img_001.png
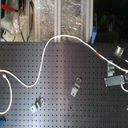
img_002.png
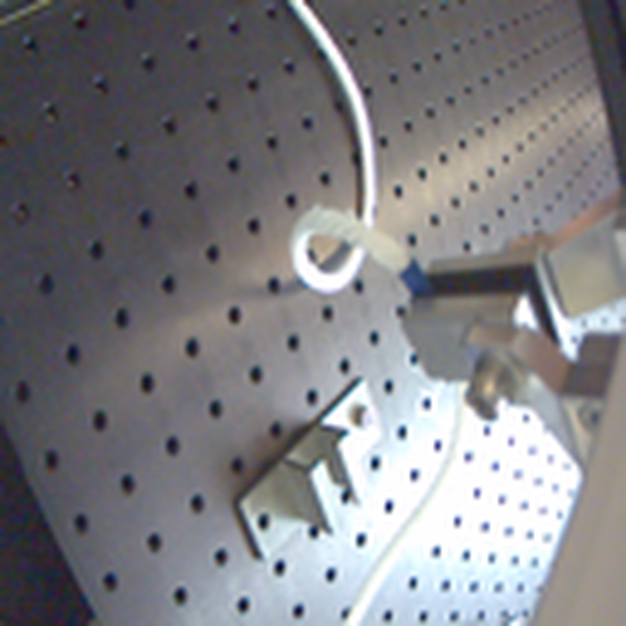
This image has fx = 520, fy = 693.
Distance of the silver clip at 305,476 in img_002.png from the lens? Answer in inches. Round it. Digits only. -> 10
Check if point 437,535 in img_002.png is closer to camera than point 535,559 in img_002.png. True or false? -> True.
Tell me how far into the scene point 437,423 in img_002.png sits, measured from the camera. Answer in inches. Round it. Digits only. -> 13
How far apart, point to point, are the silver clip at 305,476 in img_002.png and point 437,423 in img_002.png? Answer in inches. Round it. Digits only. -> 5
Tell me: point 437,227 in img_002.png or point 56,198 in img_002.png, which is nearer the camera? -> point 56,198 in img_002.png
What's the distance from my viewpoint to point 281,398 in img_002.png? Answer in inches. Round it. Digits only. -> 10
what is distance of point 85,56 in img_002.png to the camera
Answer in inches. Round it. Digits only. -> 8
